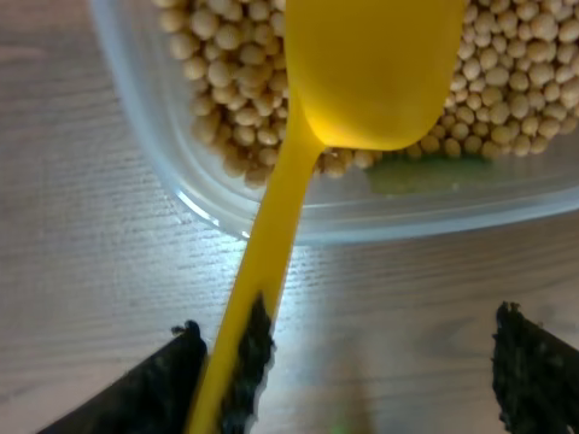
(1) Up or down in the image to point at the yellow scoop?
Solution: Direction: up.
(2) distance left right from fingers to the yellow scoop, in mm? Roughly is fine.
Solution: Around 7 mm right.
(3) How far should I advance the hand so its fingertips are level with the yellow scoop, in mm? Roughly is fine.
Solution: 23 mm.
